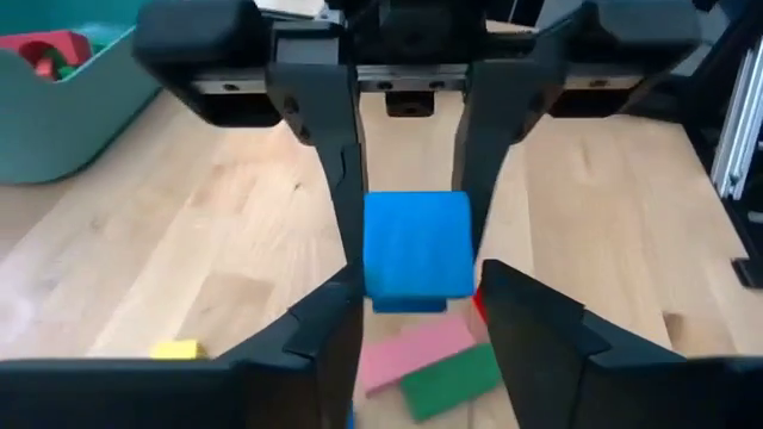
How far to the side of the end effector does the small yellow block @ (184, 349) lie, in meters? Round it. Left by 0.13 meters
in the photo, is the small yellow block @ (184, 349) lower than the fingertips Yep
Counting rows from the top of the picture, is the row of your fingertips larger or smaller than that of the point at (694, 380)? Smaller
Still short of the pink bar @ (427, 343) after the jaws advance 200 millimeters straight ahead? Nope
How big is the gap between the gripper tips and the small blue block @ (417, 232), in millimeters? Around 16 millimeters
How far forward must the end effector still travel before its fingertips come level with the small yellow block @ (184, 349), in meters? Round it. Around 0.09 meters
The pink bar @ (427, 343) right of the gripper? Yep
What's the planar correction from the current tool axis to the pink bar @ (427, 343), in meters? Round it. Right by 0.02 meters, down by 0.10 meters
